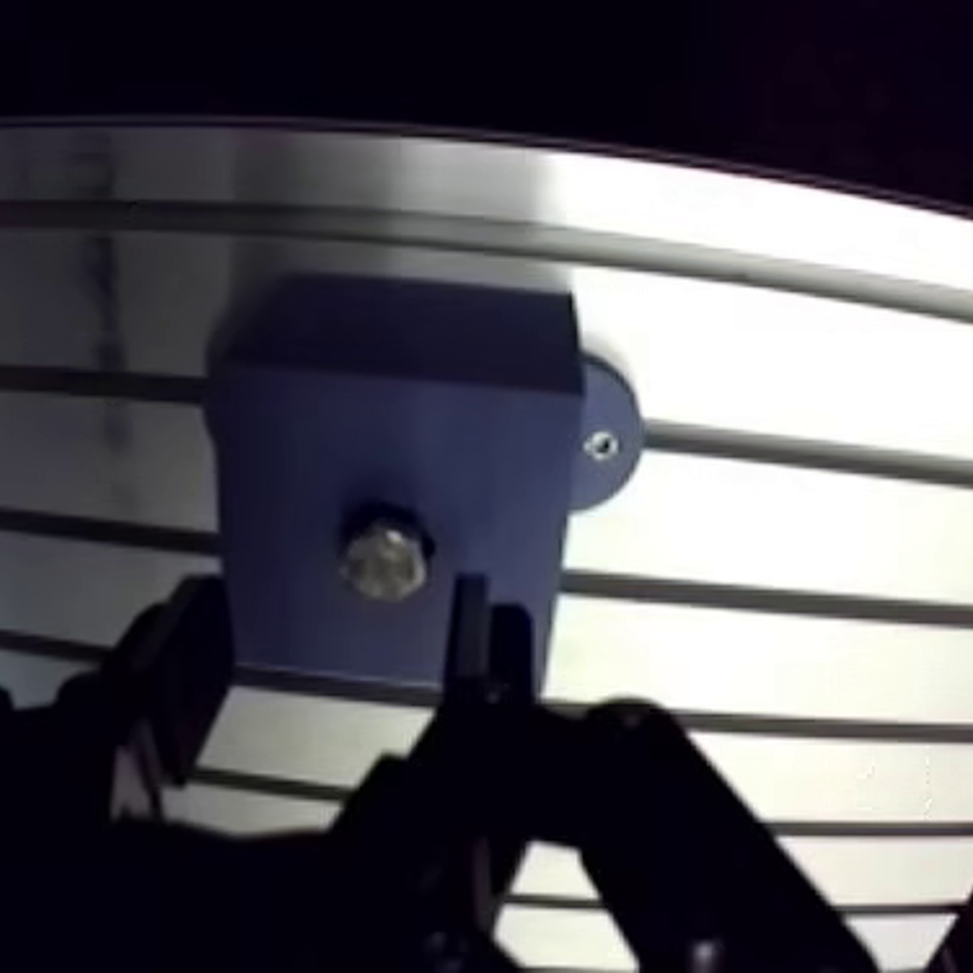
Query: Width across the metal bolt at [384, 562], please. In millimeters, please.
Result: 18mm
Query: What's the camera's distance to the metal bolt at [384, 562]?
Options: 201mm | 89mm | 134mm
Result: 201mm
